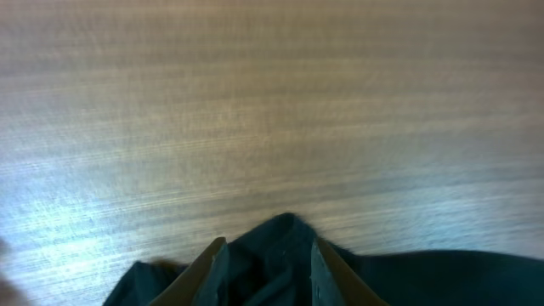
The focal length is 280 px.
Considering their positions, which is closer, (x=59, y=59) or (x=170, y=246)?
(x=170, y=246)

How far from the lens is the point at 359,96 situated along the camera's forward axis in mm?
261

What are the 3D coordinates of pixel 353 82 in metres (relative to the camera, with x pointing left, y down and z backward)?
(-0.077, -0.068, -0.264)

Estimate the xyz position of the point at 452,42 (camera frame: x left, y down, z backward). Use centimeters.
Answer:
(-19.5, -12.1, -29.5)

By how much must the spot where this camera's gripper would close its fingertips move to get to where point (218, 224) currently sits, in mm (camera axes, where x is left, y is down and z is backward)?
(41, 21, -116)

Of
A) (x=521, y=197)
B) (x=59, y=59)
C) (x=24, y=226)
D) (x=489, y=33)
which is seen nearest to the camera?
(x=24, y=226)

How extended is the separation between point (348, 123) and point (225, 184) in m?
0.12

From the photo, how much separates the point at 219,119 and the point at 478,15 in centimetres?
31.8

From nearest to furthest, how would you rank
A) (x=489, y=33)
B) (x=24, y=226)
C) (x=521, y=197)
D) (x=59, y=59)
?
(x=24, y=226) < (x=59, y=59) < (x=521, y=197) < (x=489, y=33)

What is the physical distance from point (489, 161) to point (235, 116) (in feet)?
0.80

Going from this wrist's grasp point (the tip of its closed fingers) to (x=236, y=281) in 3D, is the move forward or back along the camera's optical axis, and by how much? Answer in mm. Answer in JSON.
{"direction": "forward", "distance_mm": 106}

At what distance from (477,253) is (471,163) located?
0.264ft

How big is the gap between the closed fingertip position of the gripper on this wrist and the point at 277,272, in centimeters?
12.4

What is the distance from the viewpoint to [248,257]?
20.7cm

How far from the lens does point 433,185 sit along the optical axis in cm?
24.5

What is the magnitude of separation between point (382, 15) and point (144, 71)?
0.811 feet

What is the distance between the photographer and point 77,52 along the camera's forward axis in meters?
0.24

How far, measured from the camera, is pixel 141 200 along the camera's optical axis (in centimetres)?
20.9

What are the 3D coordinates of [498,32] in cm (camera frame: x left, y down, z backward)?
(-25.5, -13.7, -30.9)

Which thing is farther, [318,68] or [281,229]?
[318,68]

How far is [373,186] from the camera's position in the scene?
23.7 cm

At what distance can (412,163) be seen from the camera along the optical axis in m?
0.25

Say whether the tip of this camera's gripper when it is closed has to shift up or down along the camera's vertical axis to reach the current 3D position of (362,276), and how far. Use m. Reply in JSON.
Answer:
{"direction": "down", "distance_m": 0.062}

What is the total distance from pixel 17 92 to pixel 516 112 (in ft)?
1.51

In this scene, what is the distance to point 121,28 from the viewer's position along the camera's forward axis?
0.813ft

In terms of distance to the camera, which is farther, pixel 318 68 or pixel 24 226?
pixel 318 68

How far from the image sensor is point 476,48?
0.30 metres
